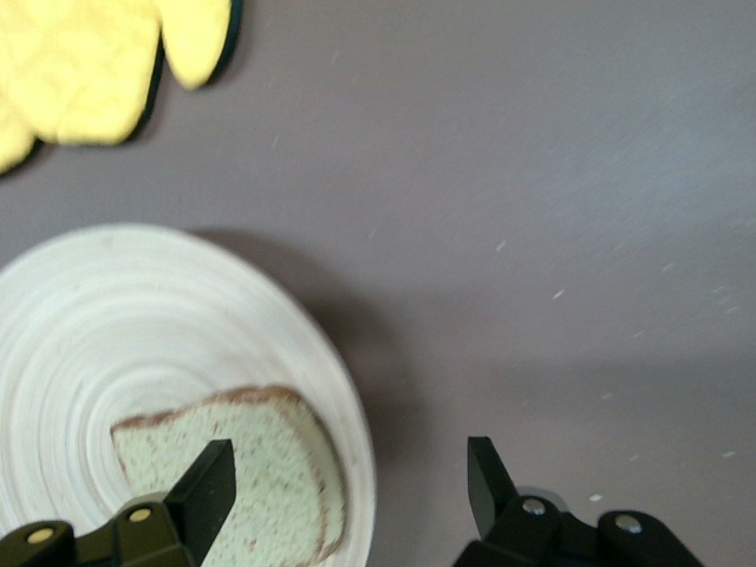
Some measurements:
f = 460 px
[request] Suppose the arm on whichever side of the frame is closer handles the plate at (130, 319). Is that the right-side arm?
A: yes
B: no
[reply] B
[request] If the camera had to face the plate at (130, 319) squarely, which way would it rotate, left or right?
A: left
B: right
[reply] A
